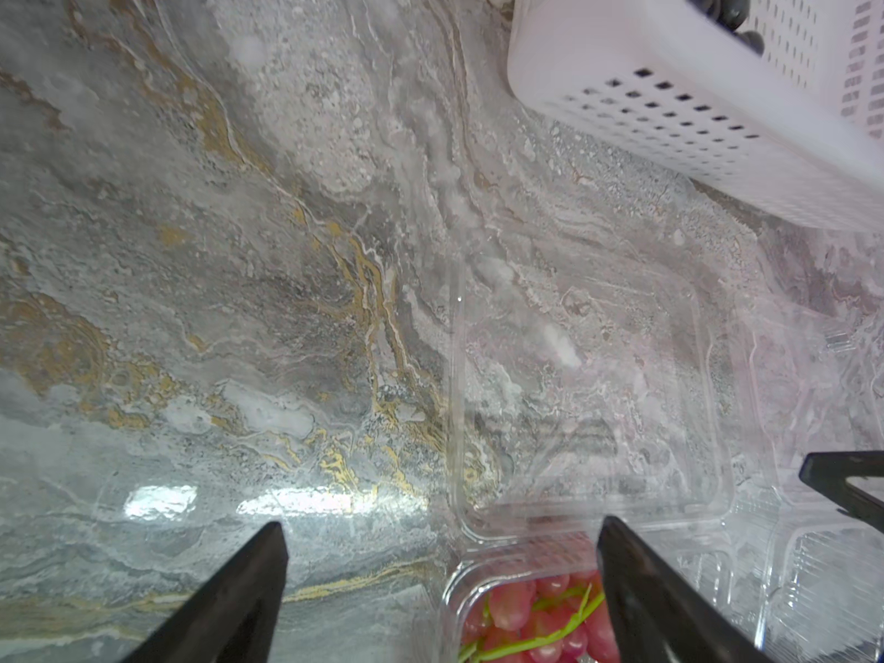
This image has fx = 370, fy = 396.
Prompt: Please say if the white basket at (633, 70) is on the left or right of the tool.
Response: Right, no doubt.

Prompt: Check the wrist cam and decide if the hand goes up or down to aim at the white basket.
Response: In the picture, up.

Prompt: Tell me how far into the scene the white basket sits, measured from the camera. Roughly is fine.
Response: Roughly 0.13 metres from the viewpoint.

